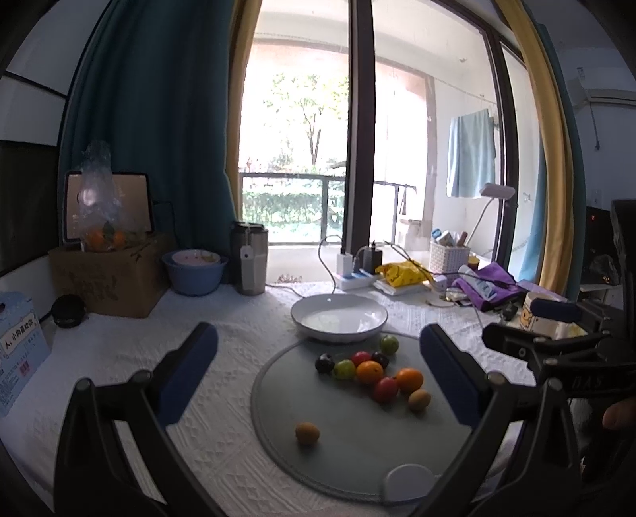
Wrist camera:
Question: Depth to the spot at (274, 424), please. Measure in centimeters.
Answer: 21.7 centimeters.

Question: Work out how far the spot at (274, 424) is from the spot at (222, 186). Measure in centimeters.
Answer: 46.8 centimeters.

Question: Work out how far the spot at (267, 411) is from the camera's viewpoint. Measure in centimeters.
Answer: 23.5 centimeters.

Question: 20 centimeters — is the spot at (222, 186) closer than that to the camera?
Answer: No.

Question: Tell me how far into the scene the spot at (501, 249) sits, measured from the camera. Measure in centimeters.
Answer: 94.7 centimeters.

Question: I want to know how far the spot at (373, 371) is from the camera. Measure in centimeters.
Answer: 27.3 centimeters.

